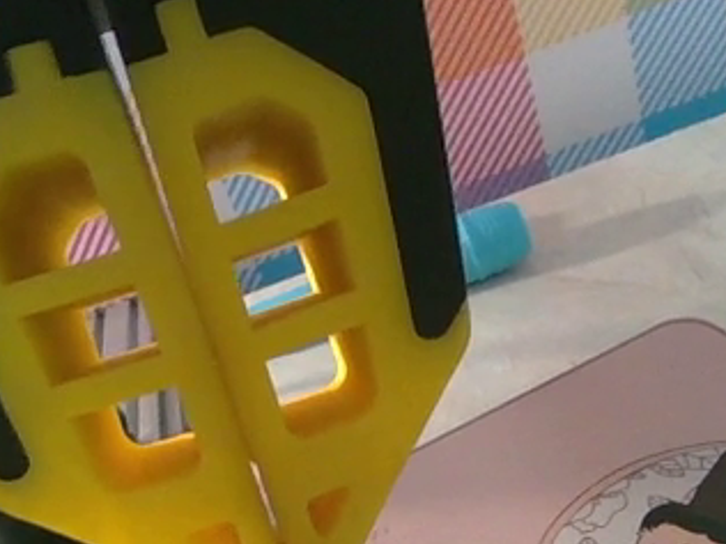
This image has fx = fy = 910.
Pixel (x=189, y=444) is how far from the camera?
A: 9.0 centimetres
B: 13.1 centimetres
A
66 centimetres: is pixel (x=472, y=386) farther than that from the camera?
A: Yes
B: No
B
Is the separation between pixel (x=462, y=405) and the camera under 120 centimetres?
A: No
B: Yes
B
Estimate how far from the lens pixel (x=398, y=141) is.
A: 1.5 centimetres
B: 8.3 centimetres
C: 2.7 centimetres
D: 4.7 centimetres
B
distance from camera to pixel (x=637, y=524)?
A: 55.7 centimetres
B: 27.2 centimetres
B
